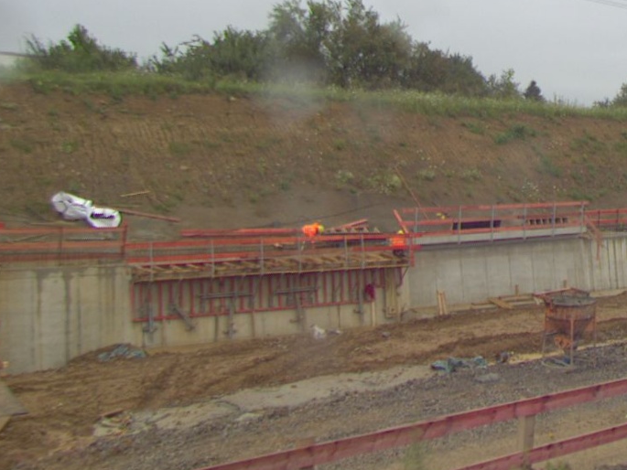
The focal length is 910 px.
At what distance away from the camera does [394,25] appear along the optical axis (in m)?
63.2

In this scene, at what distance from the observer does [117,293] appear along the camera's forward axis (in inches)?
1216

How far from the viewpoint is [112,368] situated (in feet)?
82.6

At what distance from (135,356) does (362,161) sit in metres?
17.7

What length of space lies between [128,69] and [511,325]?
2245 cm

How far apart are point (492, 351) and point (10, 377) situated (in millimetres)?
12641

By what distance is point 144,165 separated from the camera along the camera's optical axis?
3669cm

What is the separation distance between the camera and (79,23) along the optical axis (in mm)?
50146

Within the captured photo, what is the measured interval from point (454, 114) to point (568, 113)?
8.75 meters

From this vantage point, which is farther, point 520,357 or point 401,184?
point 401,184

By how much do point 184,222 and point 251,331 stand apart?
4687 millimetres

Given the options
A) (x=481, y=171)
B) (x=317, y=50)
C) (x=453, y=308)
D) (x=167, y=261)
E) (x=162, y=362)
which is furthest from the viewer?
(x=317, y=50)

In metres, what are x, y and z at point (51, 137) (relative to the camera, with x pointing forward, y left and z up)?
(36.73, 9.60, 3.58)

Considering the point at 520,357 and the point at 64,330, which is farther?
the point at 64,330

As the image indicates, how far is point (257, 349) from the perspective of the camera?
26925 mm

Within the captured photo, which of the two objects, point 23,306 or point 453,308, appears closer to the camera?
point 23,306

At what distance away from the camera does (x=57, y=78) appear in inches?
1577

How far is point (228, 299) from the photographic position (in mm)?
32437

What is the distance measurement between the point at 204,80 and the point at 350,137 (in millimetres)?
7317

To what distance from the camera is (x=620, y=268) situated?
41.2 meters

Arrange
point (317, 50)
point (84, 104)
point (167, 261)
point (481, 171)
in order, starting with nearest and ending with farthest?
point (167, 261)
point (84, 104)
point (481, 171)
point (317, 50)

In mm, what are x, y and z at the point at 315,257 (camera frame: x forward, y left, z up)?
(33352, -151, -760)

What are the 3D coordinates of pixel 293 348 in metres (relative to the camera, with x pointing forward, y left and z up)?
(26.82, 0.49, -3.12)
